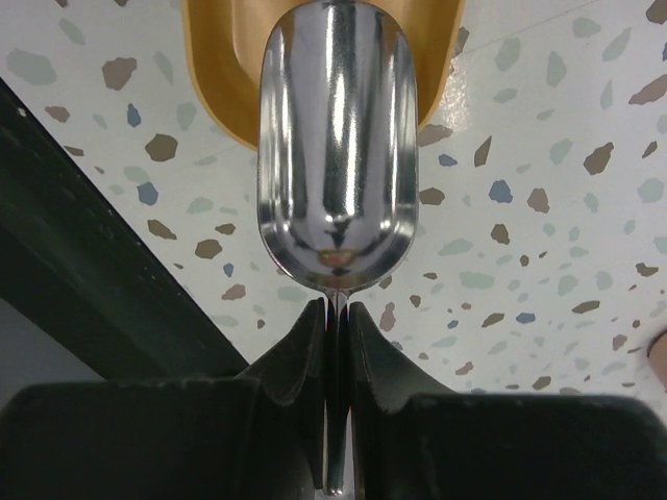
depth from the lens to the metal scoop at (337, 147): 13 cm
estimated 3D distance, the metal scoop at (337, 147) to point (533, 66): 13 cm
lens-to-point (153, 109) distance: 21 cm
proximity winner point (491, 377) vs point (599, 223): Point (599, 223)
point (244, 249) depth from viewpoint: 27 cm
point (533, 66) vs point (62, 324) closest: Point (533, 66)
